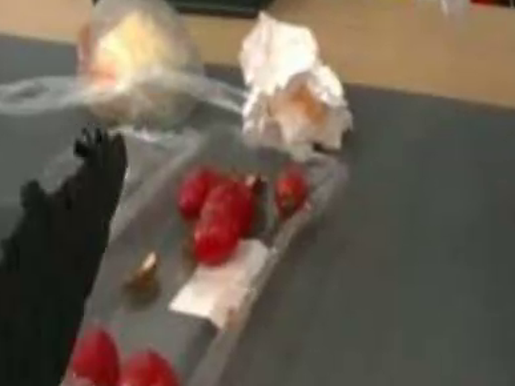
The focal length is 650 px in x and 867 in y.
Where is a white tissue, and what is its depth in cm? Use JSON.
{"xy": [297, 108], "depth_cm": 47.4}
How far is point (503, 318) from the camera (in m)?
0.355
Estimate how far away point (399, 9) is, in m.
0.763
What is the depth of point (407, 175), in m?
0.468
